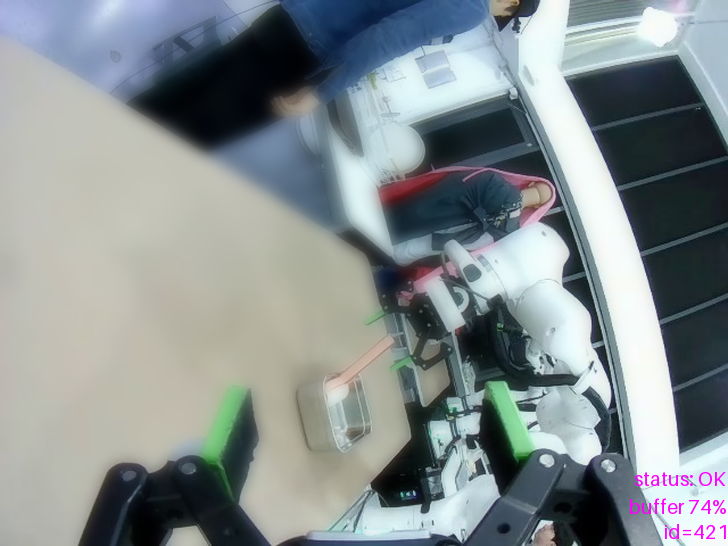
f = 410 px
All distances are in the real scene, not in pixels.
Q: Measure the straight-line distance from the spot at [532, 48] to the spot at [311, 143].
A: 2.89m
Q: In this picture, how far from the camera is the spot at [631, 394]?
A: 3.89m
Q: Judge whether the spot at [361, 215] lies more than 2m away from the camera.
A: no
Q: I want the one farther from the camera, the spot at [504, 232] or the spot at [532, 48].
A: the spot at [532, 48]
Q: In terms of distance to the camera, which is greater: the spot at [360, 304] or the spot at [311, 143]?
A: the spot at [311, 143]
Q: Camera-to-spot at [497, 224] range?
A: 2.01m
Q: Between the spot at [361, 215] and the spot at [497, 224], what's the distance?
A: 0.87m
